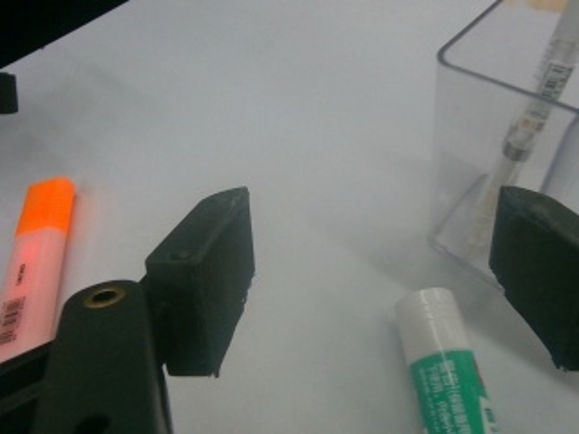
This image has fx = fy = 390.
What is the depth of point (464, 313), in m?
0.174
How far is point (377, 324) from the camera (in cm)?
17.6
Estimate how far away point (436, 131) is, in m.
0.137
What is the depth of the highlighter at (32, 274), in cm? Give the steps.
True span ~ 2.6 cm
Edges: (8, 268), (58, 281)
Span in pixels = sqrt((58 - 8)**2 + (281 - 268)**2) = 52 px
Distance from the camera = focal length * true span / span in pixels = 390 * 2.6 / 52 = 19.5 cm
